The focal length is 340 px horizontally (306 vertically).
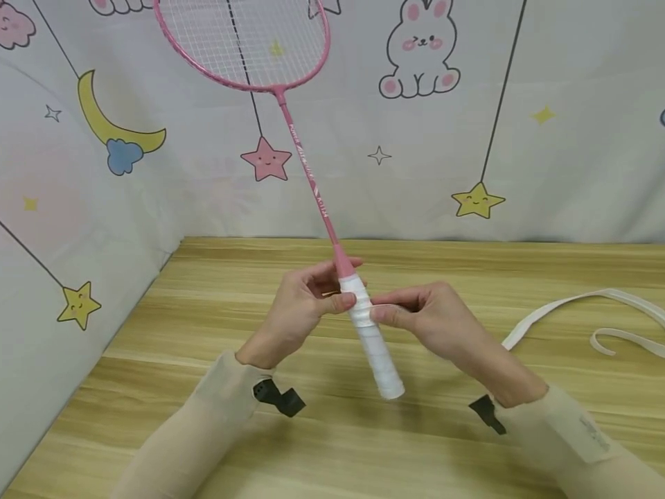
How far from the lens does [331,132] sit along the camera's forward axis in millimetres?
585

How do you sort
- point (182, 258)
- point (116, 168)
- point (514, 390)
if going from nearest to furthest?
1. point (514, 390)
2. point (116, 168)
3. point (182, 258)

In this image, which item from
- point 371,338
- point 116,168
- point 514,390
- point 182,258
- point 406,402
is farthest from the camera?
point 182,258

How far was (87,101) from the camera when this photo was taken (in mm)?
540

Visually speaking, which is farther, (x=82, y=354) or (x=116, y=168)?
(x=116, y=168)

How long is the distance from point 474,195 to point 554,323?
270 mm

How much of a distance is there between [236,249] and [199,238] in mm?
107

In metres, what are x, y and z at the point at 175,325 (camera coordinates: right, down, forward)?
(-0.287, 0.154, 0.592)

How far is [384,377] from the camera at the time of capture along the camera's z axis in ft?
1.277

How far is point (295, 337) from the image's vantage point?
36.7 centimetres

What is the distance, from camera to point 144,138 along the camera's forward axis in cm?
63.2

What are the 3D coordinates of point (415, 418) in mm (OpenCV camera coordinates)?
(109, 248, 465)

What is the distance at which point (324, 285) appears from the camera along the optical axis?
1.398ft

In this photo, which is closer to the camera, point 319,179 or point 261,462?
point 261,462

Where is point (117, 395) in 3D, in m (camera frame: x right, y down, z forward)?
(-0.331, 0.250, 0.492)

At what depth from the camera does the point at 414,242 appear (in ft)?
2.395

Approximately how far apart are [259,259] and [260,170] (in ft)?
0.707

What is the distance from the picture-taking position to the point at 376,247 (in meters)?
0.725

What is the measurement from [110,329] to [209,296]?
18.3 cm

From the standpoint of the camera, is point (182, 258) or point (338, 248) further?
point (182, 258)

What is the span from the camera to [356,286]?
0.394 meters

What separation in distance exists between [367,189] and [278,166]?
182 mm

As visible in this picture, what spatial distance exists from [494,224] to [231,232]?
0.560m
